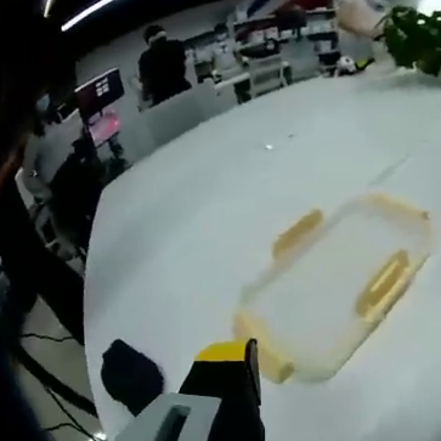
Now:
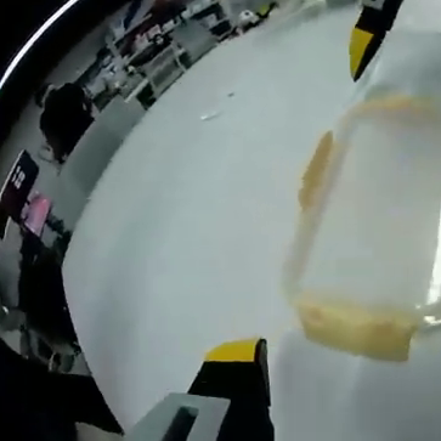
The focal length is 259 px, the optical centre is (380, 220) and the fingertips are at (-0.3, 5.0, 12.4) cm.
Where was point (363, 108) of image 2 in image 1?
[366, 200]
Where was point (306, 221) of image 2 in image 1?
[272, 269]
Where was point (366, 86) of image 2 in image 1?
[381, 181]
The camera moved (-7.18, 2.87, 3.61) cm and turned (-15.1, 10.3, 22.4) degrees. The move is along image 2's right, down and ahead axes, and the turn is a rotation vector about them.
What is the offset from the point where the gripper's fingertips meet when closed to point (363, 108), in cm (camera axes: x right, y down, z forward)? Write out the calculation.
Same point in image 1: (366, 200)
Lens distortion: small
Without the rotation = (366, 200) rotated by (15.1, -10.3, -22.4) degrees = (296, 145)
Parallax in x = 296 - 363 = -67 px
Pixels from centre = 296 - 380 = -84 px
Depth = (focal length * move right - pixels from centre * move ahead) / parallax = (259 * (-7.18) - (-84) * 3.61) / (-67) = (-1859.62 - (-303.24)) / (-67) = -1556.38 / (-67) = 23.2 cm
Right of the camera ~ -1.6 cm
Down from the camera ~ -10.7 cm
Offset = (right, down, depth) - fingertips = (-1.6, -10.7, 23.2) - (-0.3, 5.0, 12.4) = (-1.3, -15.7, 10.8) cm
Between the fingers? no
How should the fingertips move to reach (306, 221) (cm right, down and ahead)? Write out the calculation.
Same point in image 1: (272, 269)
Lens distortion: too large to triangulate
Depth by eye ~ 17.9 cm
Right of the camera ~ -5.3 cm
Down from the camera ~ 0.1 cm
Offset = (right, down, depth) - fingertips = (-5.3, 0.1, 17.9) - (-0.3, 5.0, 12.4) = (-5.0, -4.9, 5.5) cm
Between the fingers? no
